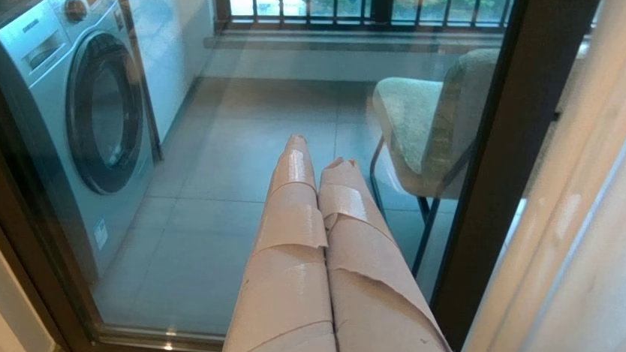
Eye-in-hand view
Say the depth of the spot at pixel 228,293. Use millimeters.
1101 millimeters.

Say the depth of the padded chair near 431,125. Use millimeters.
779 millimeters.

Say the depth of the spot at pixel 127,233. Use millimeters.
1016 millimeters.

